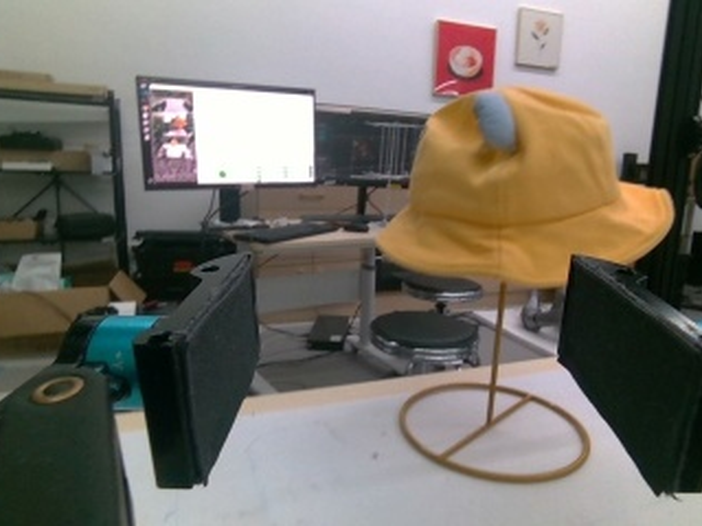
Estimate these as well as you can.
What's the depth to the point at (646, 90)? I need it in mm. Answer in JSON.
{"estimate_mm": 3843}
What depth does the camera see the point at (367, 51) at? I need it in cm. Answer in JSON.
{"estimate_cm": 317.4}
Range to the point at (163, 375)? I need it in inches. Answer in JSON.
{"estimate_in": 2.7}
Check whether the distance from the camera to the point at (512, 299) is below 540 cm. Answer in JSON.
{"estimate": true}
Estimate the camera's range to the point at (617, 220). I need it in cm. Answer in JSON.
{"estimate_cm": 30.3}
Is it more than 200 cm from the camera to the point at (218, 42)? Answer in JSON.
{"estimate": true}
